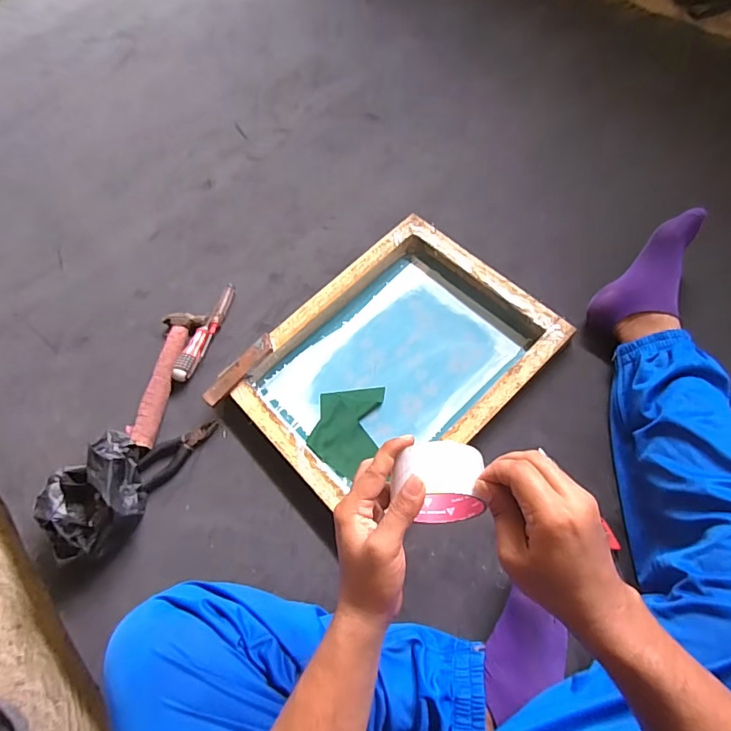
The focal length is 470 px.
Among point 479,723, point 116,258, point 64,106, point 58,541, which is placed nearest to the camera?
point 479,723

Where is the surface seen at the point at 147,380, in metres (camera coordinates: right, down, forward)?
(-0.381, 0.027, 0.839)

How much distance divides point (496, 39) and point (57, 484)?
1256mm

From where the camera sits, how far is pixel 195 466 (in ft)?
2.504

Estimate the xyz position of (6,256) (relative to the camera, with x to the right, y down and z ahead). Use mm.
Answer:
(-738, -223, 1002)

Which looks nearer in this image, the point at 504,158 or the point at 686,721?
the point at 686,721

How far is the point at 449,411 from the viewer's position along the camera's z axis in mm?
738

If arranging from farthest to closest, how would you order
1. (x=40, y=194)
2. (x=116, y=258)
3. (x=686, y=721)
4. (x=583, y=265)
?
(x=40, y=194) → (x=116, y=258) → (x=583, y=265) → (x=686, y=721)

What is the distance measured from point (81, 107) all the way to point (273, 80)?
1.573 ft

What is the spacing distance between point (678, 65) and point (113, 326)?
127.2cm

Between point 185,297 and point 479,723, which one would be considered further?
point 185,297

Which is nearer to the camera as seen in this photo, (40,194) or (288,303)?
(288,303)

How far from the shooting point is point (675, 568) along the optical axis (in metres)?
0.494

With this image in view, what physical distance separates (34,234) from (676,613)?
50.30 inches

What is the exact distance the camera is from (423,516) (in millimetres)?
431

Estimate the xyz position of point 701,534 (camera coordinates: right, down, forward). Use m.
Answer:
(0.384, 0.193, 0.510)

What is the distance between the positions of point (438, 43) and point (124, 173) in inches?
30.95

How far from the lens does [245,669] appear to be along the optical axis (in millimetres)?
504

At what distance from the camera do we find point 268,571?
2.212 ft

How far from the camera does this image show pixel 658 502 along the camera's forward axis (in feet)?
1.851

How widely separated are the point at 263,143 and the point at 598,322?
2.650 feet

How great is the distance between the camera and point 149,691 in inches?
18.91

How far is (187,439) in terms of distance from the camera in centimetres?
77.1
